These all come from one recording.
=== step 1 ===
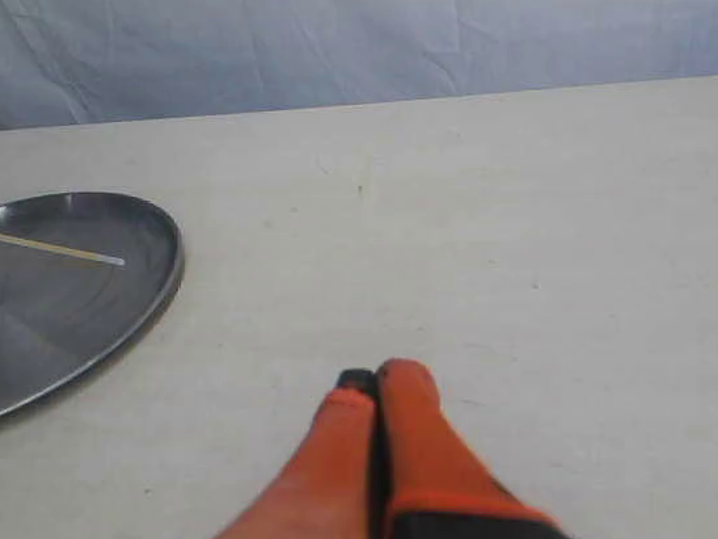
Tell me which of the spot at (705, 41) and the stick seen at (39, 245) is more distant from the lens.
spot at (705, 41)
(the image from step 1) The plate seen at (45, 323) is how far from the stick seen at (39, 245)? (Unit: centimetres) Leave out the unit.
10.5
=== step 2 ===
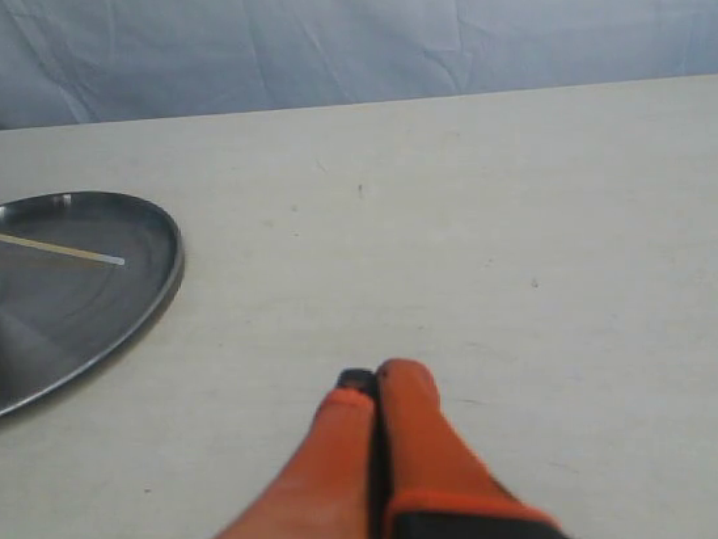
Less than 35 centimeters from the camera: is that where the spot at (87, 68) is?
no
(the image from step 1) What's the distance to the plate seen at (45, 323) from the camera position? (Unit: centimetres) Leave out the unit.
44.0
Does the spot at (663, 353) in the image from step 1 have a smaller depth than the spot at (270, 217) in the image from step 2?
yes
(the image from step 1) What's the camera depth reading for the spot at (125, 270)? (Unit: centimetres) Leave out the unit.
47.6
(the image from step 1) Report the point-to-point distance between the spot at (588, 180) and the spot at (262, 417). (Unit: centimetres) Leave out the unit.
31.7
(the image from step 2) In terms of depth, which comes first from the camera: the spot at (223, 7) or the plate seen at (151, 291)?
plate seen at (151, 291)
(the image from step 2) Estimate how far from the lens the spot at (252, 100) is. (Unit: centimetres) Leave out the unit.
82.0
